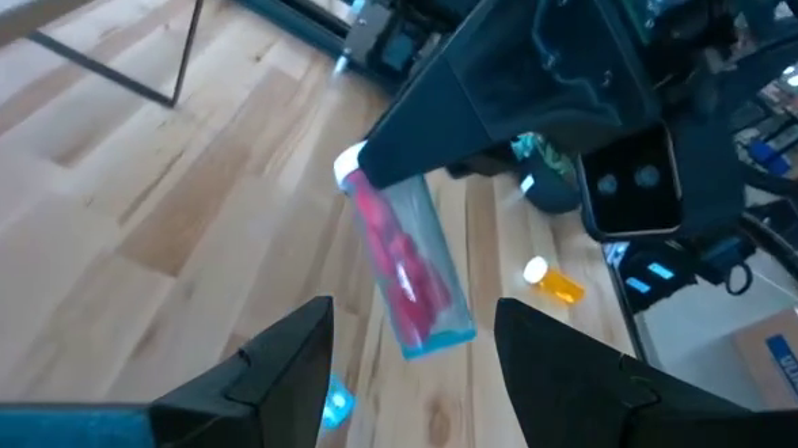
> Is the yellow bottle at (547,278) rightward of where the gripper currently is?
yes
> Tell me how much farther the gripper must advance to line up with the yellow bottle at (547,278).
0.327 metres
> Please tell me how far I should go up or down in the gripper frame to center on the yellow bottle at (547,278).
0.139 metres down
